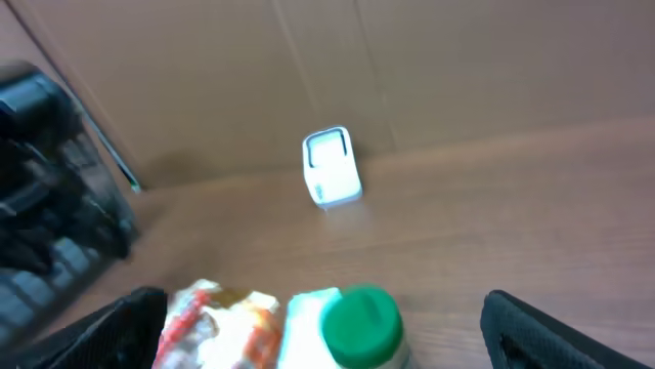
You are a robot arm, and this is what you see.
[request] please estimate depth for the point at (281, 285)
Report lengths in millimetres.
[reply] about 454 millimeters
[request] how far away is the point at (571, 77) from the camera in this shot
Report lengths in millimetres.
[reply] about 509 millimeters
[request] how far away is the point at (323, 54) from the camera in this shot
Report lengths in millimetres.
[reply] about 615 millimeters
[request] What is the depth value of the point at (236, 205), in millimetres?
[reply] about 713 millimeters
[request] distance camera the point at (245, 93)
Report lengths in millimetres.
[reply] about 718 millimeters
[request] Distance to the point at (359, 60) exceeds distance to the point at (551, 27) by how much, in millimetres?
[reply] about 118 millimeters
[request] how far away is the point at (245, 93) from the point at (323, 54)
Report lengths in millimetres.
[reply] about 205 millimeters
